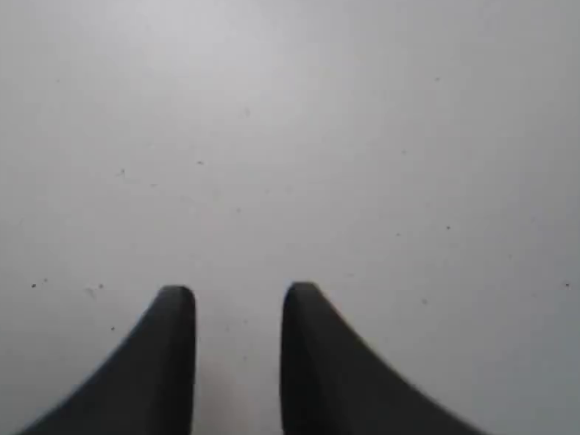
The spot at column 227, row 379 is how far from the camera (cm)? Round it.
19
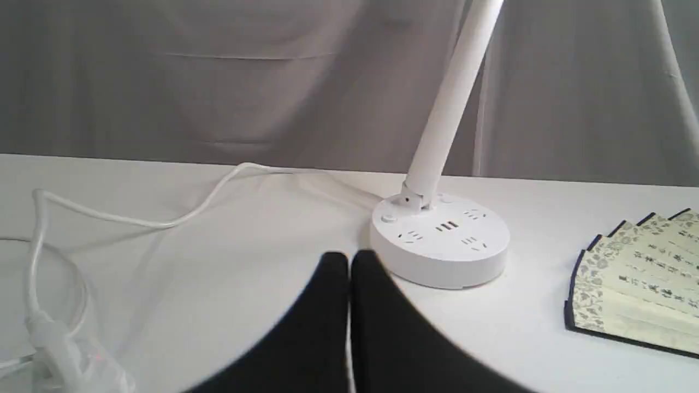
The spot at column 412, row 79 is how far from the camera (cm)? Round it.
138
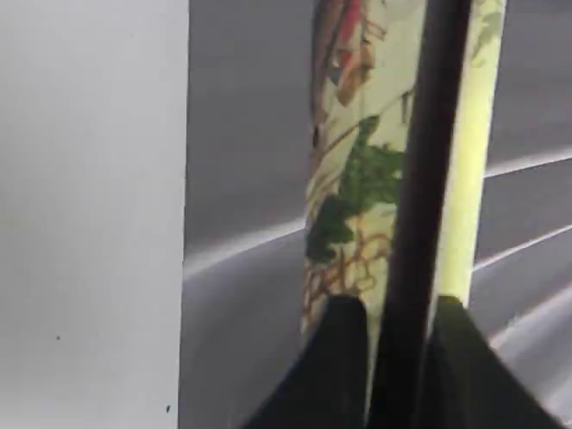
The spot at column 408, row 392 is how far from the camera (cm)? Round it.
10
